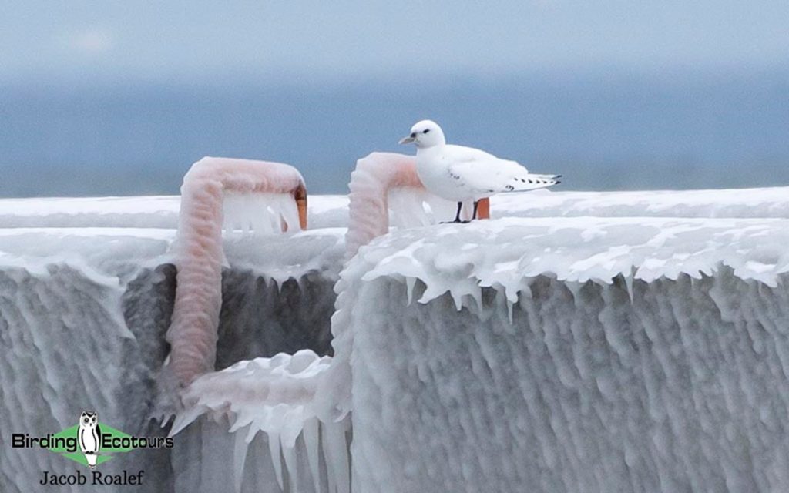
Give the depth of the frozen pipe located at x=210, y=253 relative to the camera. Answer in m. Roughly is fine. Digits only.
4.2

Give the depth of the icicle located at x=276, y=457 relative to the camera. Answer in m. Roughly is fine. Digits only.
4.0

Give the depth of pixel x=760, y=414 relative to the camera. Answer in m. Roughly is fine. Digits only.
3.6

Give the depth of pixel x=7, y=372 relative to the camera. Answer in m. Roughly is fine. Digits only.
4.2

Give the depth of pixel x=438, y=332 relative to the camera. Answer in m. Roughly is fine. Digits only.
3.8

